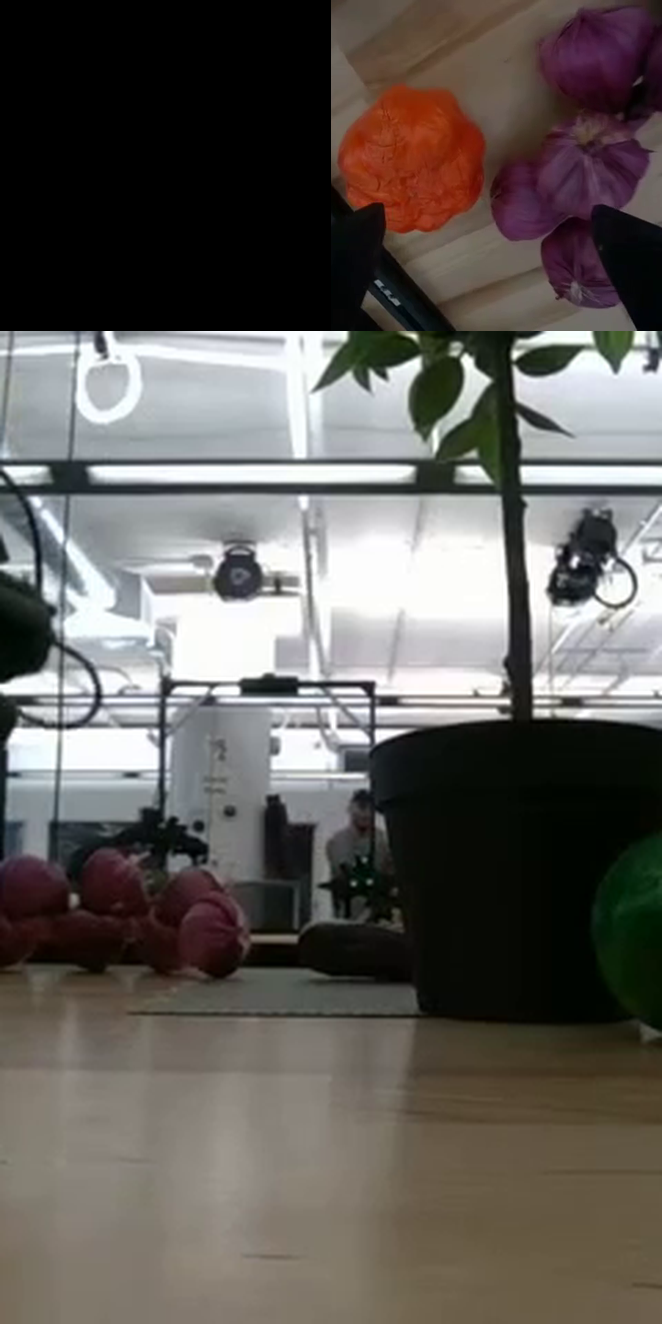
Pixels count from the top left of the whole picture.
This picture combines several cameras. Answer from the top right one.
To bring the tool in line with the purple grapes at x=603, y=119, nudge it right.
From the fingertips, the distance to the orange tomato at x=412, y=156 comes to 1.8 in.
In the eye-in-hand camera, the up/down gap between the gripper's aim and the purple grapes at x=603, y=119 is 1.2 in up.
